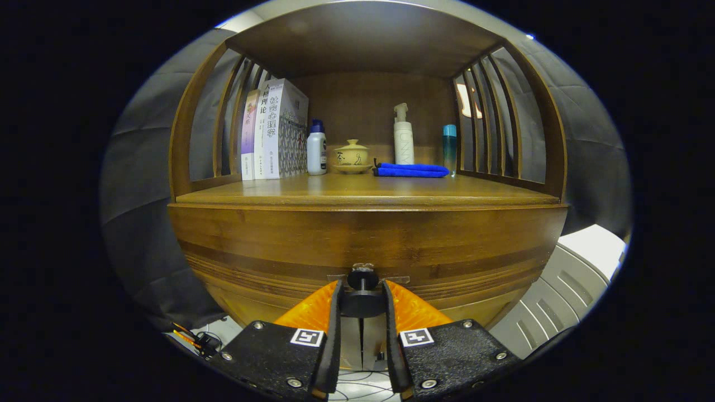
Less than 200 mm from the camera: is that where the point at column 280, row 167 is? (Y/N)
N

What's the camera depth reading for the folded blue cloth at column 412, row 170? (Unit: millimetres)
about 325 mm

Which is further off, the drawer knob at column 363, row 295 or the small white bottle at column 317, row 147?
the small white bottle

